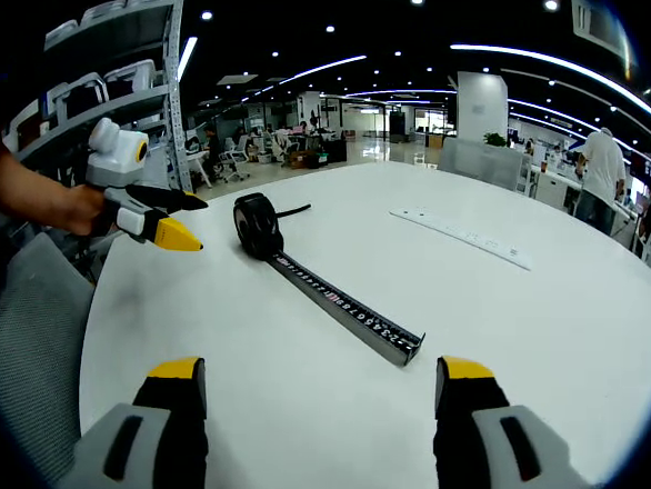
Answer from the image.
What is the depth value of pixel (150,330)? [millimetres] About 199 millimetres
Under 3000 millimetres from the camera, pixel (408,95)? No
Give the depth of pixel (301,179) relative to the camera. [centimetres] About 74.2 centimetres
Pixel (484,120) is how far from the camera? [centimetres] About 378.5 centimetres
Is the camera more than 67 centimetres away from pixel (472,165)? Yes
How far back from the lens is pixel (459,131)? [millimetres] About 4319 millimetres
